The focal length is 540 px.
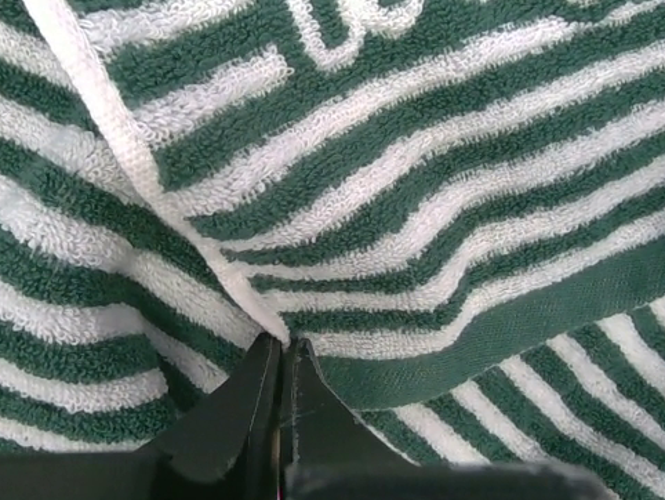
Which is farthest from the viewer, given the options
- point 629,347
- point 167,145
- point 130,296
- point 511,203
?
point 629,347

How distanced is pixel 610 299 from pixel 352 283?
0.08 m

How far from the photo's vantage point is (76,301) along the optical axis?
11.0 cm

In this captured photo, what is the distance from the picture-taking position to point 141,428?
12.3cm

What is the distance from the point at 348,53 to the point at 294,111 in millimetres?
18

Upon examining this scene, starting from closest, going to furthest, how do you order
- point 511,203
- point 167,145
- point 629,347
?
1. point 167,145
2. point 511,203
3. point 629,347

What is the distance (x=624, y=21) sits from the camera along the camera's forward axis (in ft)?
0.45

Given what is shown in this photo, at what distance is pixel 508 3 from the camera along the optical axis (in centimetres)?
12.7

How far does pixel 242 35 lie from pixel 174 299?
0.203 ft

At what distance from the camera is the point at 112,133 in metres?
0.10

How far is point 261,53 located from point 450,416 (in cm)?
12.1

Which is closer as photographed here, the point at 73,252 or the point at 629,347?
the point at 73,252

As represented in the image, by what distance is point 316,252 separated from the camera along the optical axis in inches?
4.85

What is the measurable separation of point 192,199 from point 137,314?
0.115 feet

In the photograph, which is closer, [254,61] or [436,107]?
[254,61]

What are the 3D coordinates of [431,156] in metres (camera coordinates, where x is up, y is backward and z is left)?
(0.023, -0.134, -0.024)

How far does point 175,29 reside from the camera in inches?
3.91

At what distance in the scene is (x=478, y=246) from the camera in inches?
5.78

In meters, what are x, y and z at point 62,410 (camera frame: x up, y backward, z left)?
(-0.036, -0.117, 0.061)

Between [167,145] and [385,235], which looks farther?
[385,235]

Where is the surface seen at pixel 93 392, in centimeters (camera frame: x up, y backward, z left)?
(-3.2, -11.7, 5.3)

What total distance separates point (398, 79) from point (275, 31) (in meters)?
0.03

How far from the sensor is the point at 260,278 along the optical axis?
0.418ft
